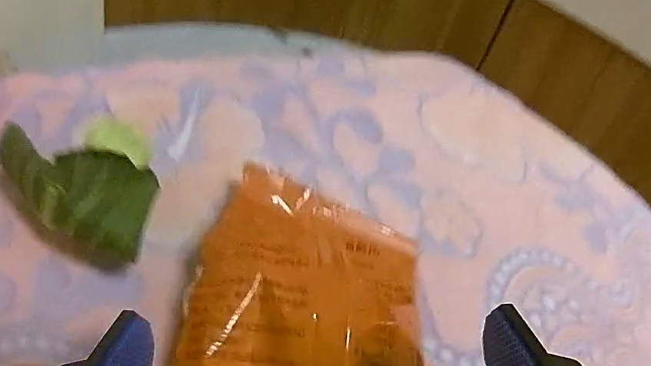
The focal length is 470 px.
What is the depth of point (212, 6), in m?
0.423
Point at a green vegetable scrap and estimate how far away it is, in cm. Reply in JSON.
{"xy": [82, 192], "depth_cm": 13.6}
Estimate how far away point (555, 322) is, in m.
0.178
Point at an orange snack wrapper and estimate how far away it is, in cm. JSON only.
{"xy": [301, 318], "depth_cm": 13.7}
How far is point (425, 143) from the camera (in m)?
0.231
